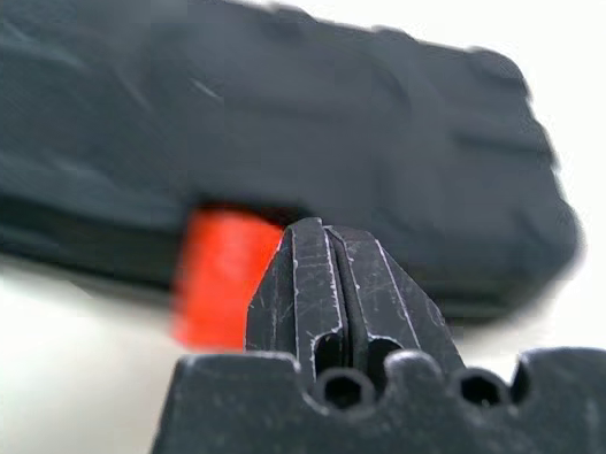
Give the depth of the spot at (320, 332) relative to the camera.
[a] 2.4 inches
[b] 4.5 inches
[c] 1.3 inches
[d] 0.7 inches
a

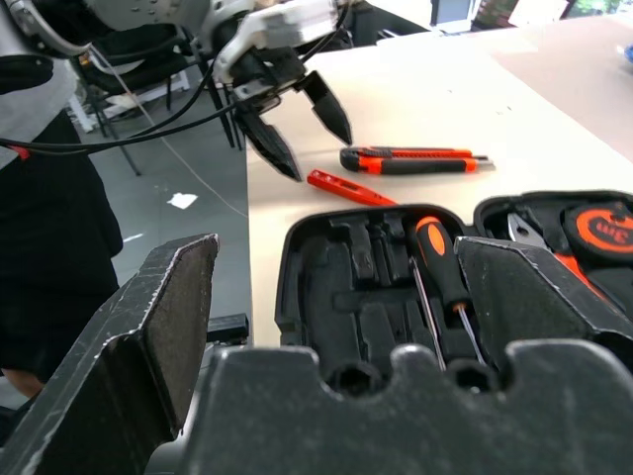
Give the depth of the spot at (450, 301) relative to the camera.
[a] 21.4 inches
[b] 4.8 inches
[c] 2.3 inches
[d] 10.1 inches
d

